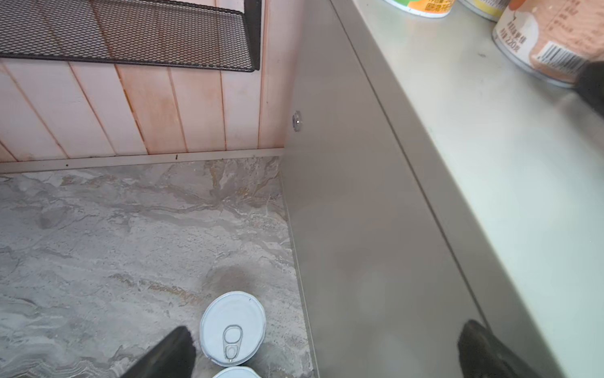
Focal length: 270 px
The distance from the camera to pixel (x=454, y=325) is 114mm.
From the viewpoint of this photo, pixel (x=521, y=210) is 104mm away.
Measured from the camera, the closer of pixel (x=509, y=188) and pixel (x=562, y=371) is pixel (x=562, y=371).
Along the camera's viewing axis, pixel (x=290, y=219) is 458mm out.
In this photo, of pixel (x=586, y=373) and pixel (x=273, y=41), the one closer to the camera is pixel (x=586, y=373).
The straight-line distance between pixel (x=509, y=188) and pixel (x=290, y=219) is 368mm.
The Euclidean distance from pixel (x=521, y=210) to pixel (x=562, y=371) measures 53mm.
